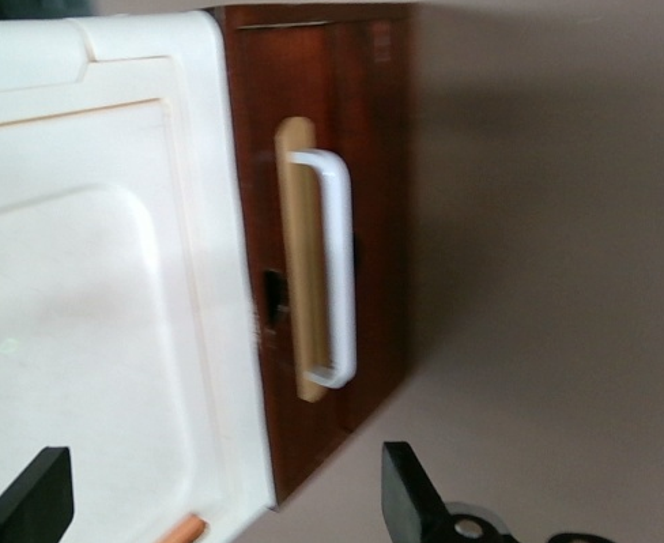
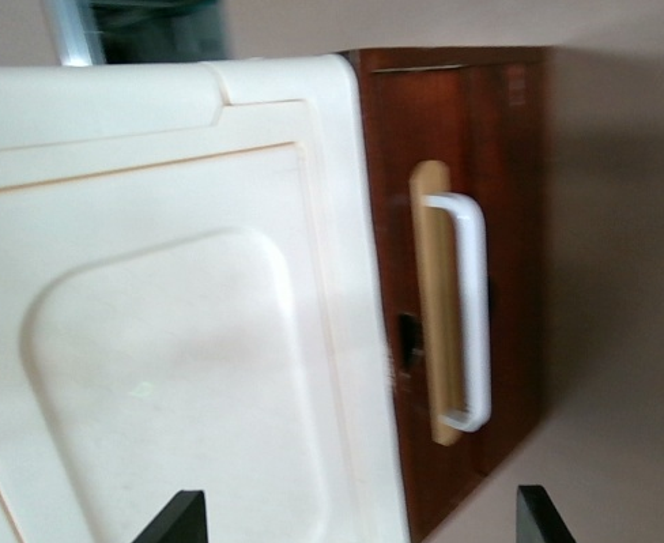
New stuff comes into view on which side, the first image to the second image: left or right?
Left.

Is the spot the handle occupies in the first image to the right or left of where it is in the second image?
Left.

